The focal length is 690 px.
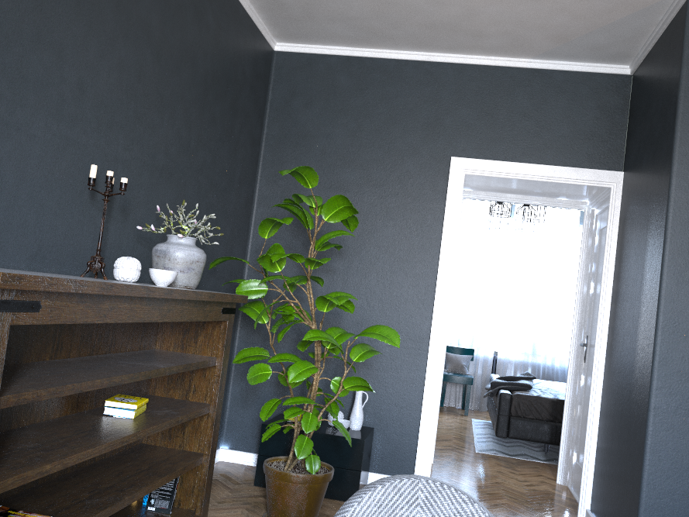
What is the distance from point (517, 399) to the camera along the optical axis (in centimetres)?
630

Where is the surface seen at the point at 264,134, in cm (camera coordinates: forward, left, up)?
(497, 58, 89)

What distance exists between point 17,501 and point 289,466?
5.13ft

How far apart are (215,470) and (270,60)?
2.87 m

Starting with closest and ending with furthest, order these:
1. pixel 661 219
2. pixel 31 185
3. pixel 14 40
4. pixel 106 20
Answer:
pixel 14 40 < pixel 31 185 < pixel 106 20 < pixel 661 219

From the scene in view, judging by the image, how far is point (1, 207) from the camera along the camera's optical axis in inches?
91.0

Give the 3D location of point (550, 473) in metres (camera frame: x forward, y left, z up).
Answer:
(5.65, -1.70, -1.78)

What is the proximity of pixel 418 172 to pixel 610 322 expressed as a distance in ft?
5.30

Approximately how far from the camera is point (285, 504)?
3.52m

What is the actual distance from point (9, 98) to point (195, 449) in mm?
1898

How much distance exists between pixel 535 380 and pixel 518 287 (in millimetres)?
2084

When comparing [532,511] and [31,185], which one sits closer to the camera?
[31,185]

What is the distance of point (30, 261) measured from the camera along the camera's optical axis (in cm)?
250

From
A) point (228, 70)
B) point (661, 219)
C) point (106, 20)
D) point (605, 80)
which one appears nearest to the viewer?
point (106, 20)

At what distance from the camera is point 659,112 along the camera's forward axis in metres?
3.78

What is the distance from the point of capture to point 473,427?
24.7ft

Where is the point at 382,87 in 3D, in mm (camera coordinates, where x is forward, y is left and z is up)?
(4860, -269, 1212)

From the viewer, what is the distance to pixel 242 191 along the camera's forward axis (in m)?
4.69

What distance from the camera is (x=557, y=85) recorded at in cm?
466

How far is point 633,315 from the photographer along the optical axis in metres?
3.83

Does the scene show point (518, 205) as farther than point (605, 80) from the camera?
Yes

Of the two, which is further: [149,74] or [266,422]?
[266,422]

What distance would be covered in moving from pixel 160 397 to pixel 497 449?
12.9ft
